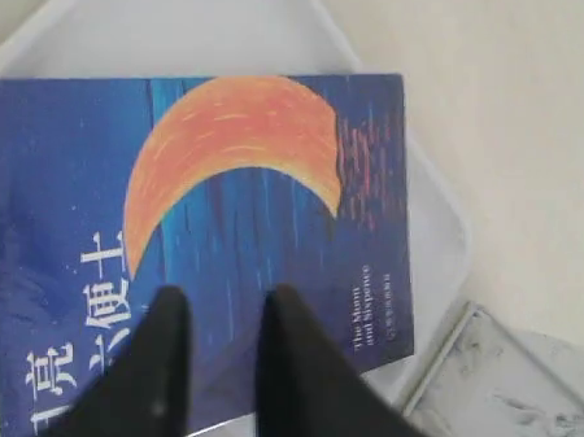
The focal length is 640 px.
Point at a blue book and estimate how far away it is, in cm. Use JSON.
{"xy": [225, 188], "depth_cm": 26.6}
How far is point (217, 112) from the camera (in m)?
0.264
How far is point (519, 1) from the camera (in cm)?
41.7
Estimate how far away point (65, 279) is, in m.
0.228
